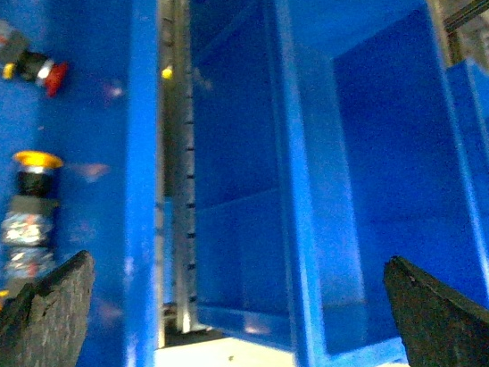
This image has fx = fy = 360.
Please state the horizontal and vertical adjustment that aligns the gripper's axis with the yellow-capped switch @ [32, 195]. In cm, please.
left 14.3 cm / down 7.7 cm
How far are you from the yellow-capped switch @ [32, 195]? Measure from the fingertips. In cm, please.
22.9 cm
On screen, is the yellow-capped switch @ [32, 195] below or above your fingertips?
above
